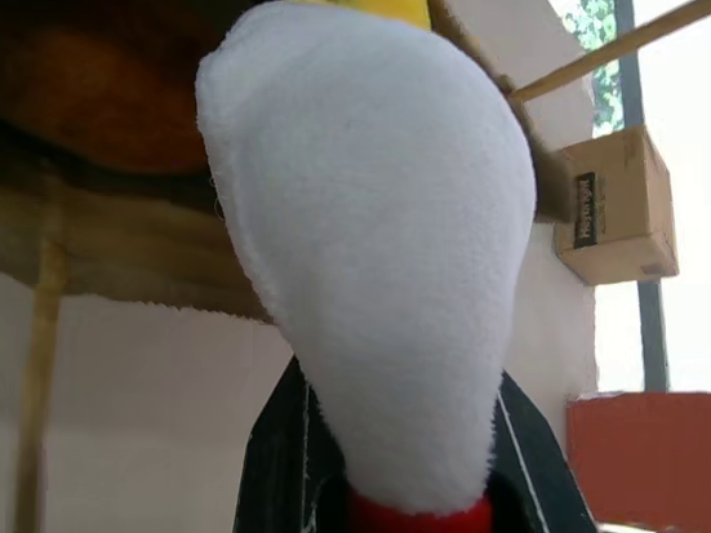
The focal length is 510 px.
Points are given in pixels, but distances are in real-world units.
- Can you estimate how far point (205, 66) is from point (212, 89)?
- 0.5 cm.
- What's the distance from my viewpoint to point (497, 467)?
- 6.1 cm.
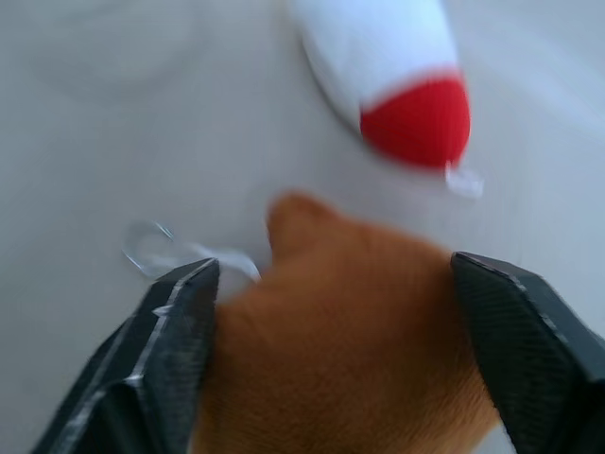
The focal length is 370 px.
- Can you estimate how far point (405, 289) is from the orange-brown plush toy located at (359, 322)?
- 1.5 cm.
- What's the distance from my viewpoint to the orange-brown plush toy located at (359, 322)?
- 8.9 cm.
